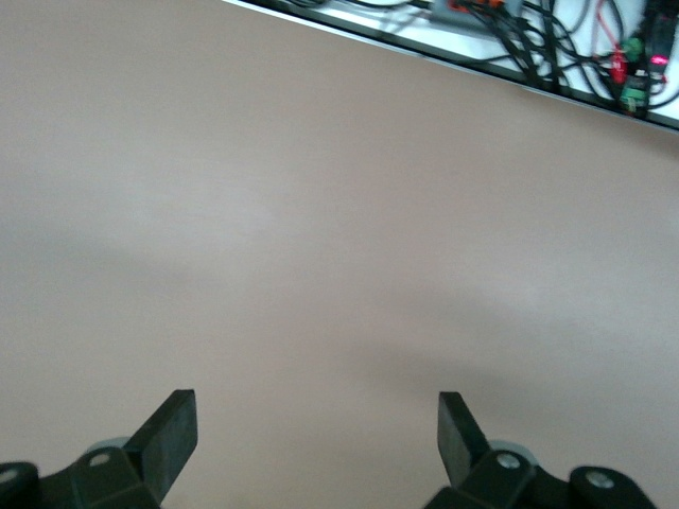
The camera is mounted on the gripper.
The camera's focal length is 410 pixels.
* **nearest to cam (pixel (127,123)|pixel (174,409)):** pixel (174,409)
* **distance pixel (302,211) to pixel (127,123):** 22.2 centimetres
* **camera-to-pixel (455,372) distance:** 46.7 centimetres
